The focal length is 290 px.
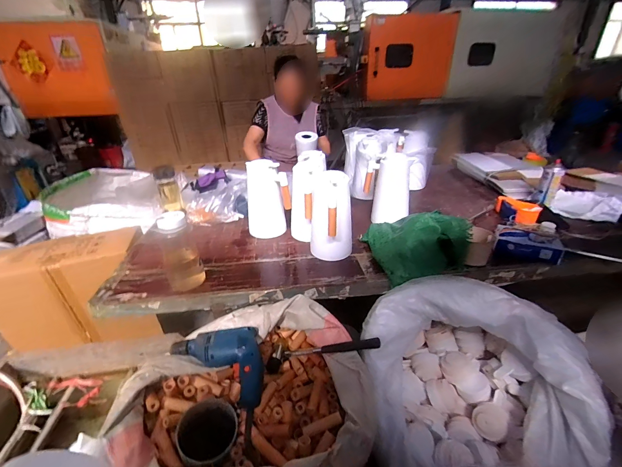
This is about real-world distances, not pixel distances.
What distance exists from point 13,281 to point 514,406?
1.345m

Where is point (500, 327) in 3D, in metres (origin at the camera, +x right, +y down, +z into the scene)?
(0.417, 0.206, 0.640)

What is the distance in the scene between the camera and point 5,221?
5.823 ft

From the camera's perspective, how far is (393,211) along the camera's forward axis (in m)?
1.079

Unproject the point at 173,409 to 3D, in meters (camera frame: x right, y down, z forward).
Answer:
(-0.277, 0.354, 0.585)

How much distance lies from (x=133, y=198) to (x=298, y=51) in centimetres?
198.1

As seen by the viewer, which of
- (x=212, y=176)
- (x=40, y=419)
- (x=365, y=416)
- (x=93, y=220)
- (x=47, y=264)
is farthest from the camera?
(x=212, y=176)

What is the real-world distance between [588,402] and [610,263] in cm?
69.6

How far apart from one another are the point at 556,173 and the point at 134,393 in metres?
1.895

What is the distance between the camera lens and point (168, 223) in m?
0.684

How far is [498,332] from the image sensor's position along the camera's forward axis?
2.128ft

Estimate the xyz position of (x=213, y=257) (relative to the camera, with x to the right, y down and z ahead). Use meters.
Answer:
(-0.302, 0.074, 0.898)

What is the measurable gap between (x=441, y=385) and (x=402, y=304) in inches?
9.23

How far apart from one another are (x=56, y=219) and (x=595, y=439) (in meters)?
1.669

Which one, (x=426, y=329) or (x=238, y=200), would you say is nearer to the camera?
(x=426, y=329)

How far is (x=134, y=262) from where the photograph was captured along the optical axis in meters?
0.858

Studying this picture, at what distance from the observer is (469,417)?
2.254ft

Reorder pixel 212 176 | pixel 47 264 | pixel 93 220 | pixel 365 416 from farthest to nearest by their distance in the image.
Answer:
pixel 212 176, pixel 93 220, pixel 47 264, pixel 365 416

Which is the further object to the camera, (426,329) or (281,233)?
(281,233)

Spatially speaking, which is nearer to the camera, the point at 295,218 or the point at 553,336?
the point at 553,336

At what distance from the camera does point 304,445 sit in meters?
0.533

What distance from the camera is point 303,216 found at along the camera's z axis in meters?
0.930

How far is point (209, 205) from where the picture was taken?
1.051 metres
